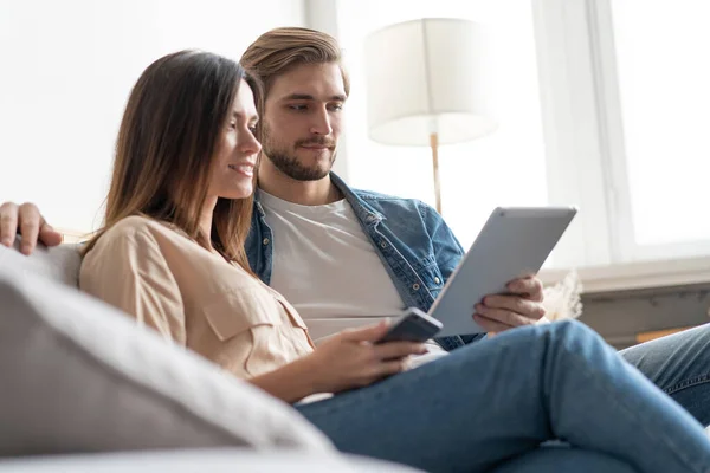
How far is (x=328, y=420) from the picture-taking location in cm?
91

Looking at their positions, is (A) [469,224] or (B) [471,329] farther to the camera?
(A) [469,224]

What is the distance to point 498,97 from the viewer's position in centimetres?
277

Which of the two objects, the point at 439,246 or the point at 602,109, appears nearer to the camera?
the point at 439,246

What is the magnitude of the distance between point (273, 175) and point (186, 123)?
68 cm

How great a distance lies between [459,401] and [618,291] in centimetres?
216

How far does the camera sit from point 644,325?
9.75 ft

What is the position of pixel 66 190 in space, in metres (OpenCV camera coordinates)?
(-0.64, -0.10, 2.07)

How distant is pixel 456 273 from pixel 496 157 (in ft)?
6.42

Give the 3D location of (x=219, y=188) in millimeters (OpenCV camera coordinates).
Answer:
(-207, -73, 1415)

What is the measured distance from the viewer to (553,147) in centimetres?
316

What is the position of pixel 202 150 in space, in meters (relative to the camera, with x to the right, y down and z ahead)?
(-0.22, -0.12, 1.34)

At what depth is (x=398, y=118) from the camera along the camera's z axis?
8.84ft

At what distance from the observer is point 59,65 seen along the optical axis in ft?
6.81

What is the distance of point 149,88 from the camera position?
134cm

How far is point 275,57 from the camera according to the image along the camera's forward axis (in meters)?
2.01

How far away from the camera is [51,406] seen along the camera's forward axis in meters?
0.39

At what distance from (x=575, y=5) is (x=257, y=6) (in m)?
1.09

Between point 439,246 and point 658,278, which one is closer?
point 439,246

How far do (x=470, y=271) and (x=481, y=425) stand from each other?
1.47 ft

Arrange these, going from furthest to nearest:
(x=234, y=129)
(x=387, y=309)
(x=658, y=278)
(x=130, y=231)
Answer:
(x=658, y=278), (x=387, y=309), (x=234, y=129), (x=130, y=231)

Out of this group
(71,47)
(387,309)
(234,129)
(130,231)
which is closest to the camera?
(130,231)

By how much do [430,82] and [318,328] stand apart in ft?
3.77
